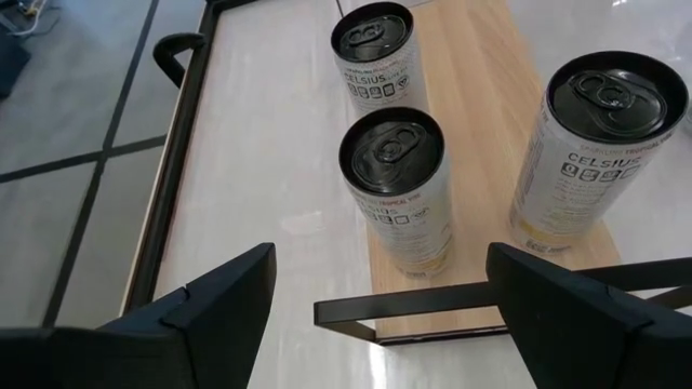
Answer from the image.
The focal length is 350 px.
To line the hand up with the black-topped can at (613,106), how far left or right, and how far up or down?
A: left by 4.4 in, up by 1.6 in
B: right by 4.4 in, down by 1.6 in
C: left by 4.4 in, down by 1.6 in
D: right by 4.4 in, up by 1.6 in
Answer: D
Please check if the fingers are aligned to the dark-topped can at (373,34) within 1 in.
A: Yes
B: No
Answer: B
Find the distance between the dark-topped can at (373,34) and the camera.
A: 8.6 in
B: 5.5 in
C: 13.5 in
D: 21.2 in
Answer: A
